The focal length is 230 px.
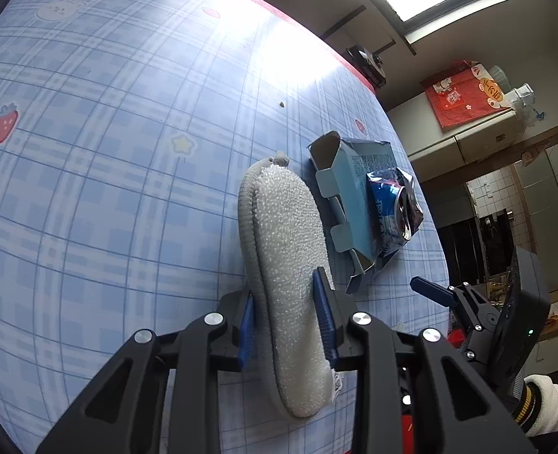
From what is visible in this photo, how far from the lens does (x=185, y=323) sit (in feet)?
0.328

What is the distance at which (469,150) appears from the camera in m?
1.132

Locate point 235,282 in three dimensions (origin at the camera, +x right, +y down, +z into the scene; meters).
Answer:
(-0.024, 0.030, 0.124)

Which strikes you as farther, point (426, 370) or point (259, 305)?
point (259, 305)

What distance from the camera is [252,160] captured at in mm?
155

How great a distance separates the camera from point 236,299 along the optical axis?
0.092m

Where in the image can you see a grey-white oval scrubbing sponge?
[282, 262]

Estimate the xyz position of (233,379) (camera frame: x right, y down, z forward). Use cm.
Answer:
(-2.5, 8.2, 10.5)

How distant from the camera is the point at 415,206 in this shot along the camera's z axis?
216mm

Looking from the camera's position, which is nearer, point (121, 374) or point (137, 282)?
point (121, 374)

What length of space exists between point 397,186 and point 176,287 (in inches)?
6.89

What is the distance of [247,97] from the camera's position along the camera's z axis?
169mm

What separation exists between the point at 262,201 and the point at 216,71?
135mm

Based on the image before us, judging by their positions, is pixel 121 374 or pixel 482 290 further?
pixel 482 290

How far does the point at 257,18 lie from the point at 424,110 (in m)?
1.508

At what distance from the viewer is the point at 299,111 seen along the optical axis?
0.209 m

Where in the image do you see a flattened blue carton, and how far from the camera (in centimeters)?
(346, 186), 16.1 centimeters

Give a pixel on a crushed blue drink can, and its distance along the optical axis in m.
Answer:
(393, 210), 0.167 m

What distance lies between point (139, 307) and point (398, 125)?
68.92 inches

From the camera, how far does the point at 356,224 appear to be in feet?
0.536

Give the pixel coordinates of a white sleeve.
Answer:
(553, 404)
